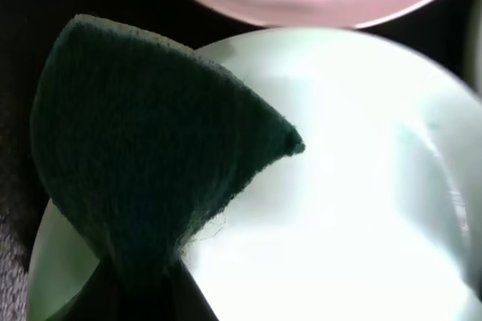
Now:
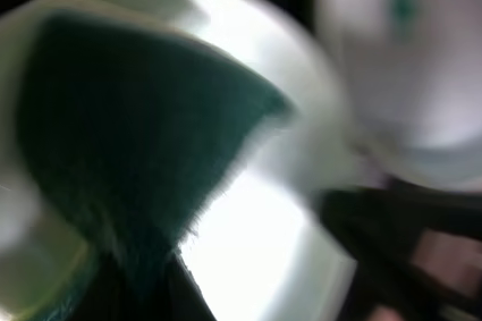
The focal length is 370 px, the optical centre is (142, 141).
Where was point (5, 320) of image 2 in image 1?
hidden
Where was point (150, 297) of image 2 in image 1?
on the gripper
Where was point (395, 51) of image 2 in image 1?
out of view
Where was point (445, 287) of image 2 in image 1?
out of view
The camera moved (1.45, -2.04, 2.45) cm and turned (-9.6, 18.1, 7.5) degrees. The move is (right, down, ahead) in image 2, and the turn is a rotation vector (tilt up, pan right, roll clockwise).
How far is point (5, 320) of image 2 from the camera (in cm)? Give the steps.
Match in image 1: hidden, so can't triangulate
Depth by eye ≈ 12.2 cm
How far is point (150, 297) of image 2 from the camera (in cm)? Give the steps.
Match in image 1: it moves with the camera, so can't triangulate
Depth by eye ≈ 7.7 cm
